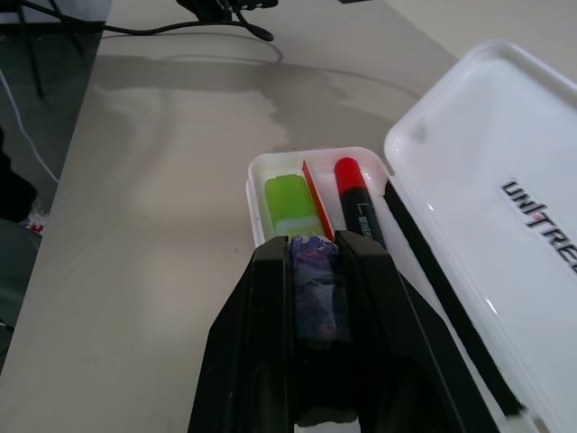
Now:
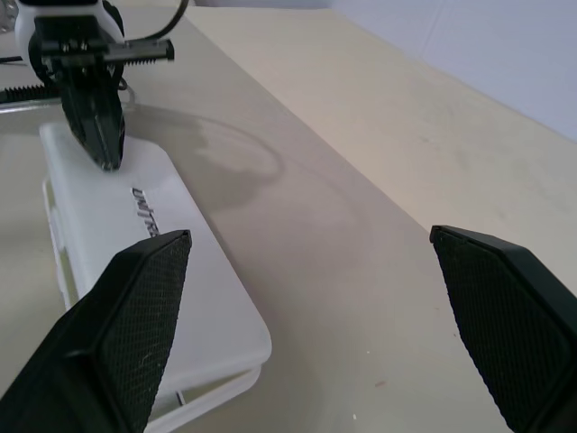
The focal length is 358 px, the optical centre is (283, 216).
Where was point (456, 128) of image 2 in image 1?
out of view
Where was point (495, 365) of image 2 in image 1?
on the gripper
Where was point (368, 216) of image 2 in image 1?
out of view
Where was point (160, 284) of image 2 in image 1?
on the gripper
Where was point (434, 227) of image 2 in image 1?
on the gripper
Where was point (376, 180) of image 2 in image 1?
out of view
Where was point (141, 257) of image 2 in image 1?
on the gripper
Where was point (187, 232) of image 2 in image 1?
on the gripper
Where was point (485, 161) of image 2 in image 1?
out of view
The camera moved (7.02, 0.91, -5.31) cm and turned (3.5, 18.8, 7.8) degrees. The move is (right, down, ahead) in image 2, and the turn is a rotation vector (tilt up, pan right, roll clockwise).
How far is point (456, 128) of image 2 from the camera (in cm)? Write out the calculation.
Match in image 1: out of view, so can't triangulate
Depth by eye ≈ 54.1 cm
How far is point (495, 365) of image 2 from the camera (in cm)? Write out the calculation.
Match in image 1: it moves with the camera, so can't triangulate
Depth by eye ≈ 7.2 cm
